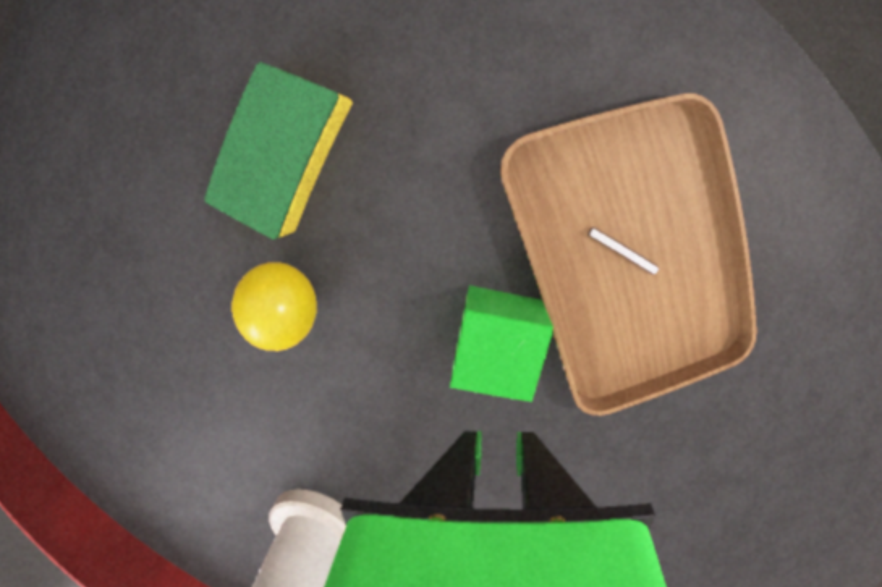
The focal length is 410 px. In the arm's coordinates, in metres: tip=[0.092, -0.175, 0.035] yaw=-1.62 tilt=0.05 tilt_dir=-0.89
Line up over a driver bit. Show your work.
Driver bit: pixel (622, 249)
Spot straight below the gripper: (495, 355)
Offset right in the image: about 0.080 m
Offset up in the image: about 0.054 m
Image right, in the arm's axes = (cos(yaw), sin(yaw)) = (cos(-1.62), sin(-1.62)) = (-0.049, -0.999)
Image up, in the arm's axes = (-sin(yaw), cos(yaw)) = (0.999, -0.049)
Move = offset right * image right + offset up * image up = 0.080 * (-0.049, -0.999) + 0.054 * (0.999, -0.049) = (0.050, -0.083) m
Target = tip + move = (0.092, -0.175) + (0.050, -0.083) = (0.142, -0.258) m
Distance to move = sqrt(0.050^2 + (-0.083)^2) = 0.097 m
Lined up to begin with (within 0.02 m)? 0.097 >= 0.02, so no
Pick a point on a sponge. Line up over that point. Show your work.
Sponge: pixel (275, 149)
Spot straight below the gripper: (495, 355)
Offset right in the image: about -0.130 m
Offset up in the image: about 0.120 m
Image right, in the arm's axes = (cos(yaw), sin(yaw)) = (cos(-1.62), sin(-1.62)) = (-0.049, -0.999)
Image up, in the arm's axes = (-sin(yaw), cos(yaw)) = (0.999, -0.049)
Move = offset right * image right + offset up * image up = -0.130 * (-0.049, -0.999) + 0.120 * (0.999, -0.049) = (0.126, 0.124) m
Target = tip + move = (0.092, -0.175) + (0.126, 0.124) = (0.218, -0.051) m
Distance to move = sqrt(0.126^2 + 0.124^2) = 0.177 m
Lined up to begin with (within 0.02 m)? 0.177 >= 0.02, so no
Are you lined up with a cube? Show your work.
Cube: pixel (500, 345)
Spot straight below the gripper: (495, 355)
Offset right in the image: about 0.003 m
Offset up in the image: about 0.006 m
Image right, in the arm's axes = (cos(yaw), sin(yaw)) = (cos(-1.62), sin(-1.62)) = (-0.049, -0.999)
Image up, in the arm's axes = (-sin(yaw), cos(yaw)) = (0.999, -0.049)
Move = offset right * image right + offset up * image up = 0.003 * (-0.049, -0.999) + 0.006 * (0.999, -0.049) = (0.006, -0.003) m
Target = tip + move = (0.092, -0.175) + (0.006, -0.003) = (0.098, -0.178) m
Distance to move = sqrt(0.006^2 + (-0.003)^2) = 0.007 m
Lined up (within 0.02 m)? 0.007 < 0.02, so yes
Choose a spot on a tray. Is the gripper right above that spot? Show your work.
Tray: pixel (654, 212)
Spot straight below the gripper: (495, 355)
Offset right in the image: about 0.103 m
Offset up in the image: about 0.079 m
Image right, in the arm's axes = (cos(yaw), sin(yaw)) = (cos(-1.62), sin(-1.62)) = (-0.049, -0.999)
Image up, in the arm's axes = (-sin(yaw), cos(yaw)) = (0.999, -0.049)
Move = offset right * image right + offset up * image up = 0.103 * (-0.049, -0.999) + 0.079 * (0.999, -0.049) = (0.074, -0.107) m
Target = tip + move = (0.092, -0.175) + (0.074, -0.107) = (0.166, -0.282) m
Distance to move = sqrt(0.074^2 + (-0.107)^2) = 0.130 m
Lined up (within 0.02 m)? 0.130 >= 0.02, so no
